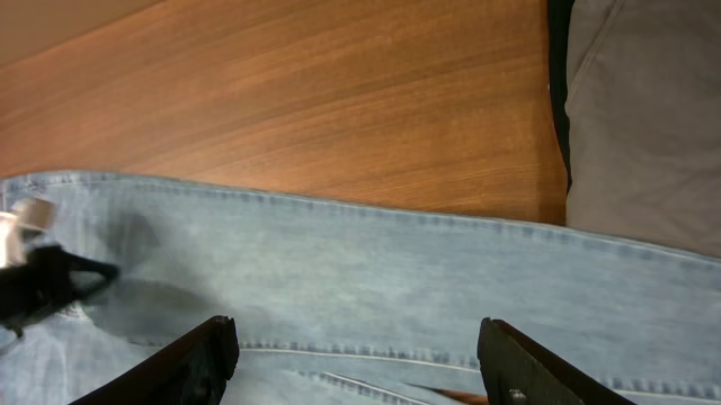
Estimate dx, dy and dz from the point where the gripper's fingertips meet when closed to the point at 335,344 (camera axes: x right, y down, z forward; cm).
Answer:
(-2.2, 11.4, 28.3)

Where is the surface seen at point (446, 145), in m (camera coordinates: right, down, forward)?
(0.093, -0.058, 0.380)

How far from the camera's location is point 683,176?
0.29m

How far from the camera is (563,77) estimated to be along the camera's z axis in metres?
0.34

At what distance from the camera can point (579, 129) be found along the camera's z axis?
31.3 centimetres

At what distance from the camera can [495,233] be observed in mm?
350

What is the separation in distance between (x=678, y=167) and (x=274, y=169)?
1.256 feet

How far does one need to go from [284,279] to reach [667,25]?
43.4 centimetres

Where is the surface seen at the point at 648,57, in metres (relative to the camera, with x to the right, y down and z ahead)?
(0.251, -0.124, 0.312)

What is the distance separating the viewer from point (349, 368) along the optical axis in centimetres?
37.0

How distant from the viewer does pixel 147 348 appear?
0.44 meters

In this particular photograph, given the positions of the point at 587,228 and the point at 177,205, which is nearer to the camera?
the point at 587,228

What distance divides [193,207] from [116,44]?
0.981 feet

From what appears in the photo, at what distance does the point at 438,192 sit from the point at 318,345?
203 millimetres

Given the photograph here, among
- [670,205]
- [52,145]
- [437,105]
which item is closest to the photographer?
[670,205]

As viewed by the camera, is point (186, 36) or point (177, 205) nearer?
point (177, 205)

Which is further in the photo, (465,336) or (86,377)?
(86,377)

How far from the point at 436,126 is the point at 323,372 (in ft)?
0.93

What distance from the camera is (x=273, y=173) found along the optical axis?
0.43 metres

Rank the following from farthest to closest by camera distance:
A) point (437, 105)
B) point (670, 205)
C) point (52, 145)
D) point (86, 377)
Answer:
1. point (52, 145)
2. point (86, 377)
3. point (437, 105)
4. point (670, 205)

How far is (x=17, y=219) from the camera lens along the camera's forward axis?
0.38 m

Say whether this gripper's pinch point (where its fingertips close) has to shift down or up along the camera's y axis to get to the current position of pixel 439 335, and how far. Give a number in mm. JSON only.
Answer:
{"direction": "down", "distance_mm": 95}

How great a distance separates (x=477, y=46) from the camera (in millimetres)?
389

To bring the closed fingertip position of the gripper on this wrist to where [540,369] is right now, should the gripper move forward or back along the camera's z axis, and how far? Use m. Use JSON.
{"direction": "back", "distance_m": 0.029}

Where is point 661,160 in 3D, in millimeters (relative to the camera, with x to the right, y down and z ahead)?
(247, -33, 293)

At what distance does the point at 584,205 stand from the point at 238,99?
0.40 metres

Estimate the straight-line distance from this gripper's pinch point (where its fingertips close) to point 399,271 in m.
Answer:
0.28
